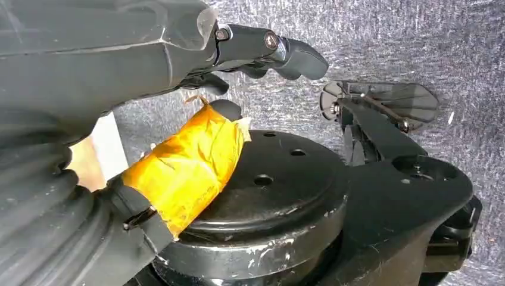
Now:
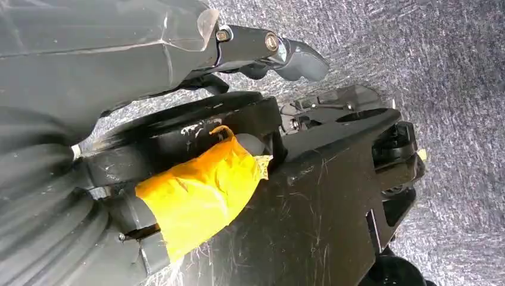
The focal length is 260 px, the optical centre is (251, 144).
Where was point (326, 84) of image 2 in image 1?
[384, 73]
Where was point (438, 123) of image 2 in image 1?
[492, 151]
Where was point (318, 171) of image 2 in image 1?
[371, 277]
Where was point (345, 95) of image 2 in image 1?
[401, 92]
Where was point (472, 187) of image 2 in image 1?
[497, 221]
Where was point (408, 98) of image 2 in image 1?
[471, 116]
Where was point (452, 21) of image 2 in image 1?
out of view
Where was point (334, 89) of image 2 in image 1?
[391, 81]
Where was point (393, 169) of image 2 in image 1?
[444, 256]
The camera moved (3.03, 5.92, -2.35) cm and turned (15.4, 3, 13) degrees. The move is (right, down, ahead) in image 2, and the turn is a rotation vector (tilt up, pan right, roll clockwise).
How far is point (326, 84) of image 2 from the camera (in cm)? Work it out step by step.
Same point in image 1: (384, 73)
Lens distortion: small
Corrected for the turn = (384, 73) rotated by (-15.4, -3, -13) degrees = (351, 120)
Shift in y = 120 − 84 = 36 px
Pixels from centre = 120 − 144 = -24 px
Depth = (focal length × move down − pixels from centre × move ahead) ÷ shift = (260 × 5.92 − (-24) × (-2.35)) ÷ 36 = (1539.2 − 56.4) ÷ 36 = 1482.8 ÷ 36 = 41.2 cm
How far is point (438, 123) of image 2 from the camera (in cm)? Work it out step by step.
Same point in image 1: (492, 151)
Lens distortion: small
Corrected for the turn = (492, 151) rotated by (-15.4, -3, -13) degrees = (475, 168)
Shift in y = 168 − 123 = 45 px
Pixels from centre = 168 − 144 = 24 px
Depth = (focal length × move down − pixels from centre × move ahead) ÷ shift = (260 × 5.92 − 24 × (-2.35)) ÷ 45 = (1539.2 − (-56.4)) ÷ 45 = 1595.6 ÷ 45 = 35.5 cm
